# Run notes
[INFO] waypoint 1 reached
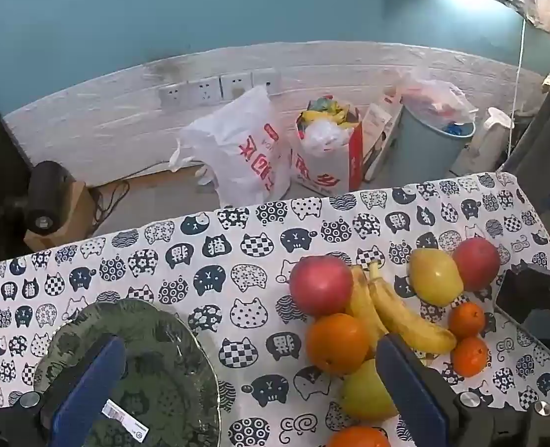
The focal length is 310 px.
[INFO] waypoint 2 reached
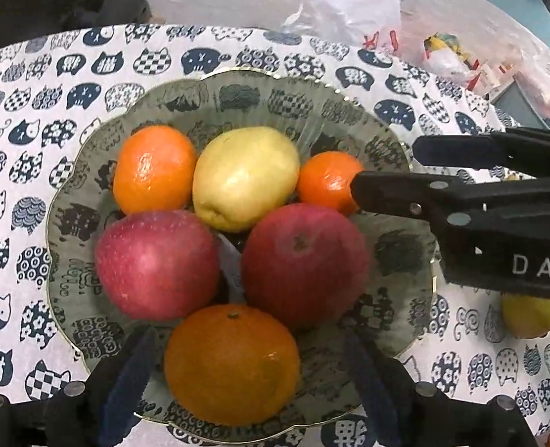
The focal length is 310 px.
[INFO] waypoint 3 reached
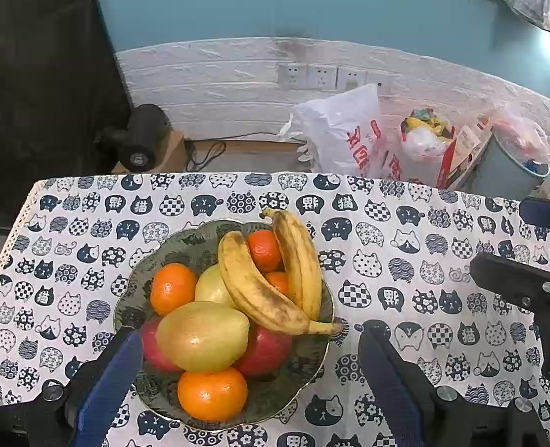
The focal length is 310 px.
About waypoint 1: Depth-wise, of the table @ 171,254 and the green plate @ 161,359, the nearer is the green plate.
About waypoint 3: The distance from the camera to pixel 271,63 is 79 centimeters.
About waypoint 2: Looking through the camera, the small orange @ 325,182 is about 19 centimeters away.
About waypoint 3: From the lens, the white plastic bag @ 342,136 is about 77 centimeters away.
